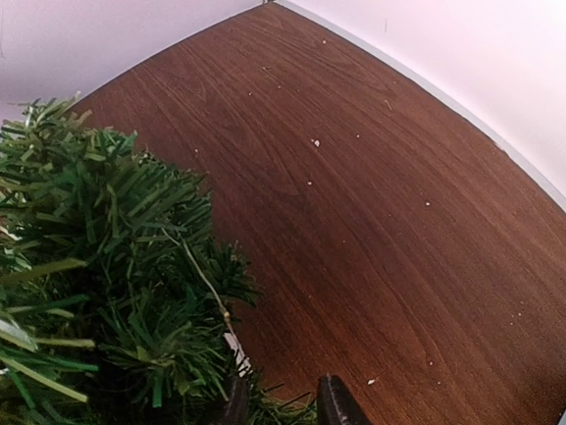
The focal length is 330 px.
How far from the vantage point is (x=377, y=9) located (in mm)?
416

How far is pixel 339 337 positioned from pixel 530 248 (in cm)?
21.6

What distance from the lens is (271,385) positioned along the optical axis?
0.250 meters

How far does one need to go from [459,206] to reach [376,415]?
21.5 cm

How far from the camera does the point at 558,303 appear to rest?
0.794 ft

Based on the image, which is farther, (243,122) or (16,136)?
(243,122)

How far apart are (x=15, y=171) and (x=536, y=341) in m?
0.375

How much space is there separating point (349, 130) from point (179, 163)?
8.00 inches

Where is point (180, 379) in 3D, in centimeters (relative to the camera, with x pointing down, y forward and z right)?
(4.4, 7.7, -2.7)

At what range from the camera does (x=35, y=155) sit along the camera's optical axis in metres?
0.081

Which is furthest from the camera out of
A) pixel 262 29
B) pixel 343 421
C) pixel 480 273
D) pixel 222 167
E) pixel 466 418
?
pixel 262 29

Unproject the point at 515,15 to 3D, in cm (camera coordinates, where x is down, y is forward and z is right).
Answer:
(-20.6, 24.6, 24.4)

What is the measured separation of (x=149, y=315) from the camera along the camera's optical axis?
8.5 centimetres

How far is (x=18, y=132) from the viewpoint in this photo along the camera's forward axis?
82 millimetres

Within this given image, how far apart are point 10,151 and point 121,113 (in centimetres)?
42.2

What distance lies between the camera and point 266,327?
0.274 m

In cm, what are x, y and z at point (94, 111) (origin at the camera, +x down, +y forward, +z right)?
(-16.4, 46.2, -30.4)

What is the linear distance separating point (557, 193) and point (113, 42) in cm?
72.2

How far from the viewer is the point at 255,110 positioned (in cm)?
40.6

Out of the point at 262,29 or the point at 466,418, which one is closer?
the point at 466,418

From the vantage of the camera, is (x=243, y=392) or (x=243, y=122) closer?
(x=243, y=392)

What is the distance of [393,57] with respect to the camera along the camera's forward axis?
44.5 cm

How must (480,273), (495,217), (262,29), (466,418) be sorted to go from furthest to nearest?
(262,29) > (495,217) > (480,273) > (466,418)
